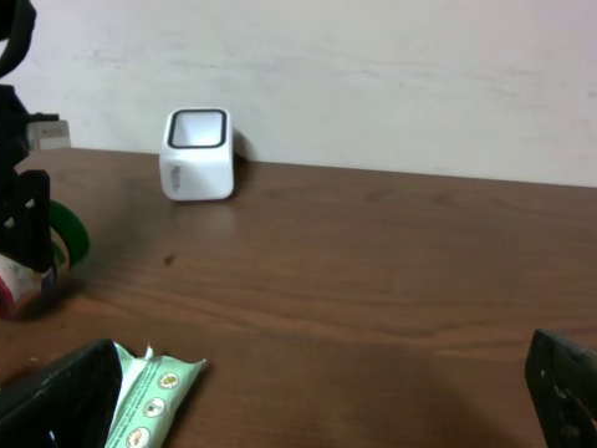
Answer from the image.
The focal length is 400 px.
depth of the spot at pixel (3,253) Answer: Approximately 29.5 cm.
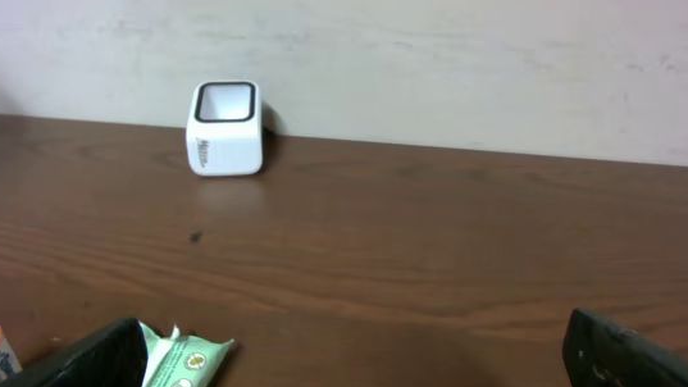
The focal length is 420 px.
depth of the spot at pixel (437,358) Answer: Approximately 29.1 cm.
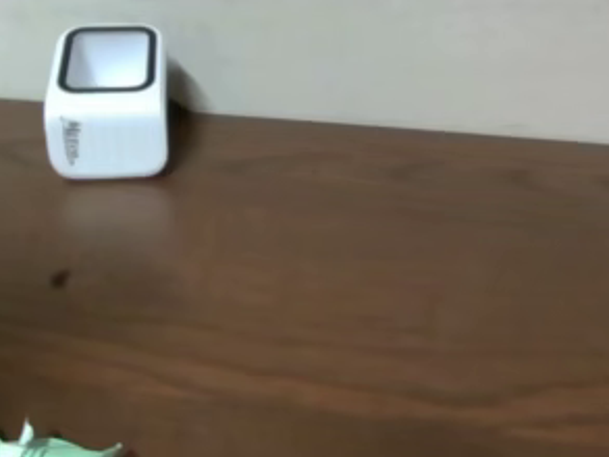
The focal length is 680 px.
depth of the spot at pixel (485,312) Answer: Approximately 38.2 cm.
